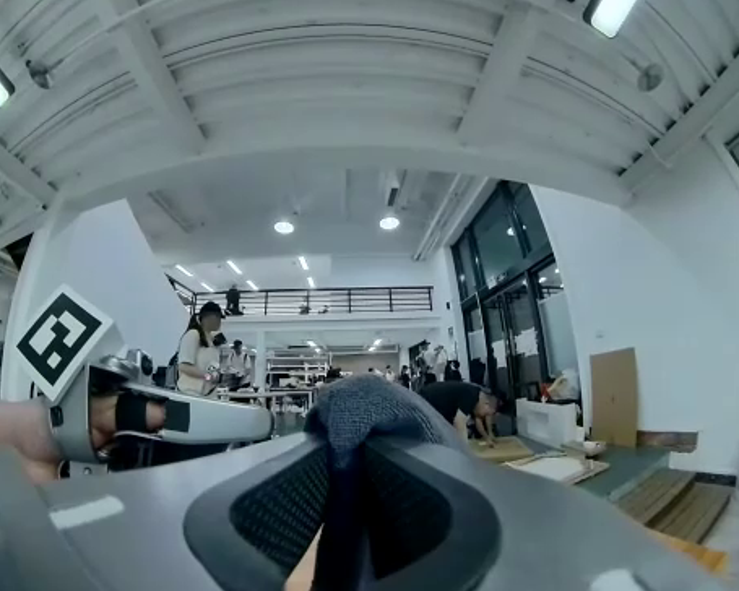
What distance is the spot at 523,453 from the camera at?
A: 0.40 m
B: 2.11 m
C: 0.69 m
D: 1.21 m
B

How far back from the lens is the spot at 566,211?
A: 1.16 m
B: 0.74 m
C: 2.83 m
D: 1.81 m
C

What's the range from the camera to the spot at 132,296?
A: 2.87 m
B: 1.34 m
A

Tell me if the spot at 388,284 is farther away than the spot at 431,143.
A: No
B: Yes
B

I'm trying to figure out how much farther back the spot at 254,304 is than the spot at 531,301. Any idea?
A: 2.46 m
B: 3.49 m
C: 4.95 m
B

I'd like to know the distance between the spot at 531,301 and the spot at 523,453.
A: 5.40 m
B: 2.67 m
B

